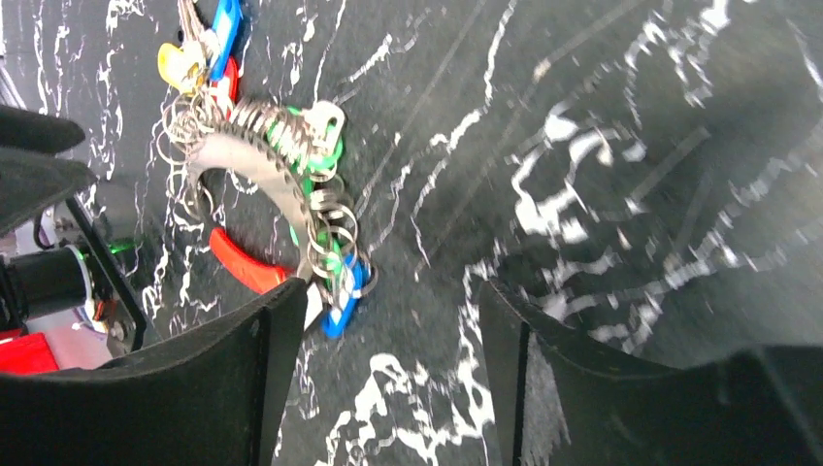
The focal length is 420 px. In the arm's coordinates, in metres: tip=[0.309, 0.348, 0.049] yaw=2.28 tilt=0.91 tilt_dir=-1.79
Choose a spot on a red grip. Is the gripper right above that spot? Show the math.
Red grip: at (261, 276)
Going straight down, the gripper lands at: (439, 268)
Gap right in the image ≈ -0.112 m
Gap up in the image ≈ -0.021 m
Image right, in the arm's axes = (cos(yaw), sin(yaw)) = (cos(2.28), sin(2.28)) = (-0.651, 0.759)
Image up, in the arm's axes = (-sin(yaw), cos(yaw)) = (-0.759, -0.651)
Move = gap right × image right + gap up × image up = -0.112 × (-0.651, 0.759) + (-0.021) × (-0.759, -0.651) = (0.089, -0.071) m
New position = tip + move = (0.309, 0.348) + (0.089, -0.071) = (0.398, 0.277) m
Length of the move = √(0.089² + (-0.071)²) = 0.114 m
Lined up (within 0.02 m)? 0.114 ≥ 0.02, so no
